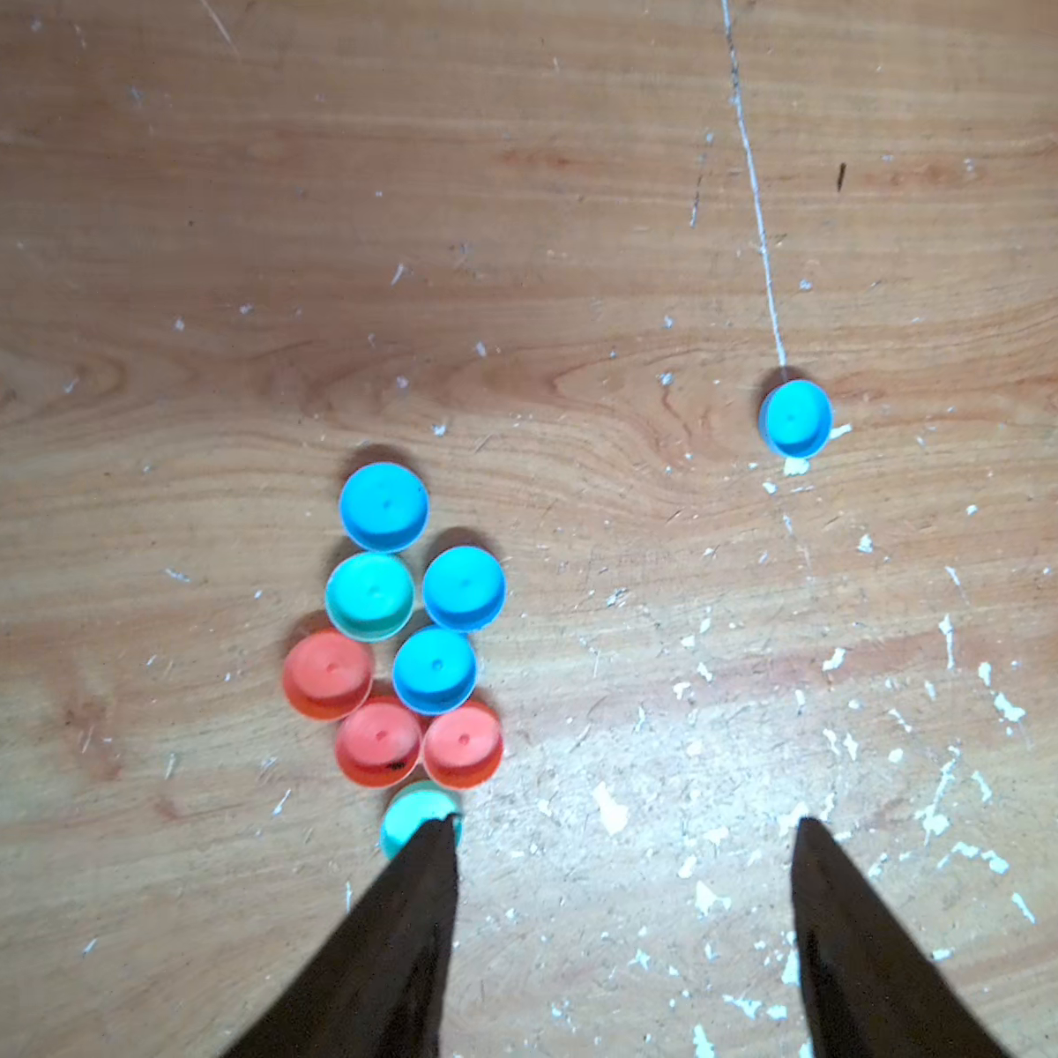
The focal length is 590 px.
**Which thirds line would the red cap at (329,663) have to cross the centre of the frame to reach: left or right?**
right

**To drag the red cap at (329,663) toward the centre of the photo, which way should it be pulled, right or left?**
right

